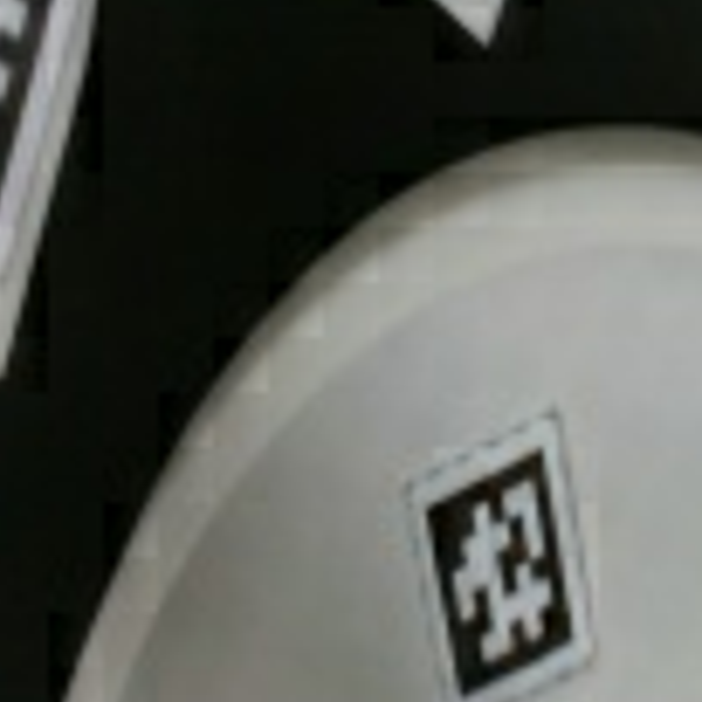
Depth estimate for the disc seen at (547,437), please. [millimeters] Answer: 170 mm
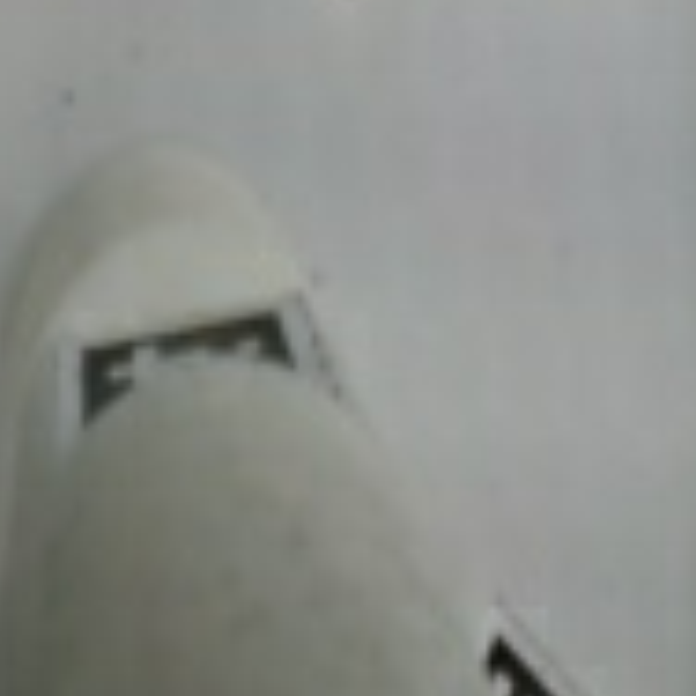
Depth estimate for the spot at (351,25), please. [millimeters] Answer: 152 mm
